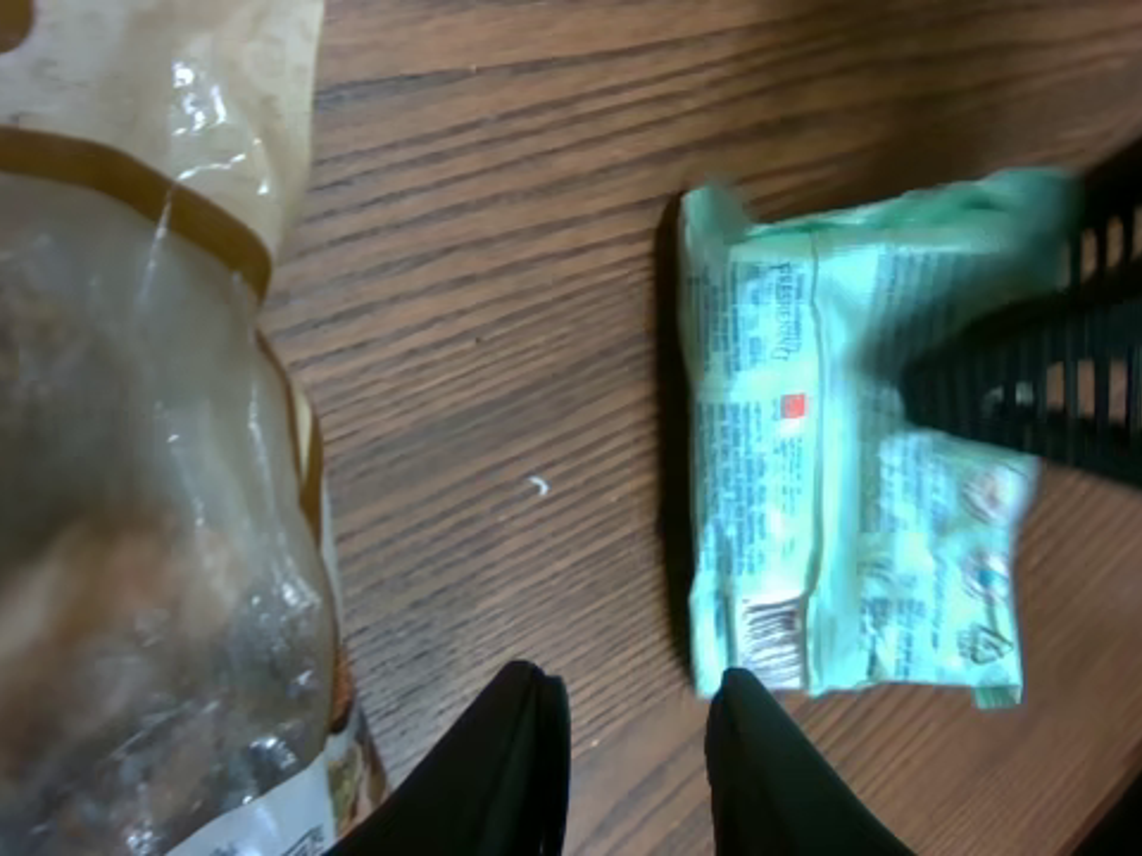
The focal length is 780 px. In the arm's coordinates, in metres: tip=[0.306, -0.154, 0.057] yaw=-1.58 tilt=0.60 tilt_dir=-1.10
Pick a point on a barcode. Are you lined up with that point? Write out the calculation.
Barcode: at (774, 652)
Going straight down, the gripper lands at: (443, 539)
Error right in the picture ≈ 0.073 m
Error up in the picture ≈ -0.034 m
Picture right, in the arm's axes = (cos(yaw), sin(yaw)) = (cos(-1.58), sin(-1.58)) = (-0.009, -1.000)
Picture up, in the arm's axes = (-sin(yaw), cos(yaw)) = (1.000, -0.009)
Move = error right × picture right + error up × picture up = 0.073 × (-0.009, -1.000) + (-0.034) × (1.000, -0.009) = (-0.035, -0.073) m
Goal = tip + move = (0.306, -0.154) + (-0.035, -0.073) = (0.271, -0.227) m
Length of the move = √((-0.035)² + (-0.073)²) = 0.081 m
Lined up (within 0.02 m)? 0.081 ≥ 0.02, so no
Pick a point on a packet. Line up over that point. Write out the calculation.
Packet: at (857, 510)
Going straight down, the gripper lands at: (443, 539)
Error right in the picture ≈ 0.090 m
Error up in the picture ≈ 0.000 m
Picture right, in the arm's axes = (cos(yaw), sin(yaw)) = (cos(-1.58), sin(-1.58)) = (-0.009, -1.000)
Picture up, in the arm's axes = (-sin(yaw), cos(yaw)) = (1.000, -0.009)
Move = error right × picture right + error up × picture up = 0.090 × (-0.009, -1.000) + 0.000 × (1.000, -0.009) = (-0.001, -0.090) m
Goal = tip + move = (0.306, -0.154) + (-0.001, -0.090) = (0.305, -0.244) m
Length of the move = √((-0.001)² + (-0.090)²) = 0.090 m
Lined up before moving (within 0.02 m)? 0.090 ≥ 0.02, so no
